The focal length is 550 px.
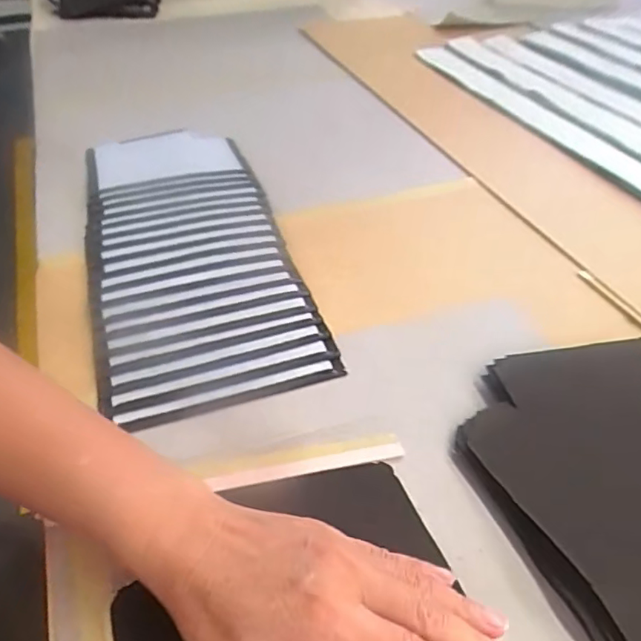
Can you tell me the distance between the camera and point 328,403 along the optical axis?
385 mm

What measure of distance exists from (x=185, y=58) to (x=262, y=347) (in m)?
0.829

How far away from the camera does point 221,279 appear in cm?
46.2

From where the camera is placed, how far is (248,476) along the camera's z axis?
340 mm

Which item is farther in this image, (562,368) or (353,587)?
(562,368)

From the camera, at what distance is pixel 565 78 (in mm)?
534

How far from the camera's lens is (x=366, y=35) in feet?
2.293

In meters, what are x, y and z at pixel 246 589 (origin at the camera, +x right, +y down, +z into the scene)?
(-0.032, 0.117, 0.237)

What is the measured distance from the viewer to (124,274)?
46.7 centimetres

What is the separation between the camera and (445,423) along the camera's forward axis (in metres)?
0.368

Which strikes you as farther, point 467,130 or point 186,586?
point 467,130

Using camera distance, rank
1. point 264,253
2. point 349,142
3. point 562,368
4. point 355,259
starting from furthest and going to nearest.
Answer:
point 349,142 → point 355,259 → point 264,253 → point 562,368

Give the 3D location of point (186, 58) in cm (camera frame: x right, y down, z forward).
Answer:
(-25.1, -49.1, 102.1)

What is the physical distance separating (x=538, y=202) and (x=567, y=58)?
0.779 ft

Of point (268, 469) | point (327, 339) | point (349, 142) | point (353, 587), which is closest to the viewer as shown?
point (353, 587)

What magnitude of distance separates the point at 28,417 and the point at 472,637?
0.771ft

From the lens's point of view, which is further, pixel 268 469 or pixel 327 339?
pixel 327 339

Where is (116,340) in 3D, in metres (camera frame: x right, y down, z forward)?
(-0.154, 0.015, 0.413)

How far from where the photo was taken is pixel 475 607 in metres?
0.264

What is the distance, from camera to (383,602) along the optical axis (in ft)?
0.804

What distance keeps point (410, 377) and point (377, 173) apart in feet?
2.313

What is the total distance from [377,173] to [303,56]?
0.831 feet

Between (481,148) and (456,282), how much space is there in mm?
197
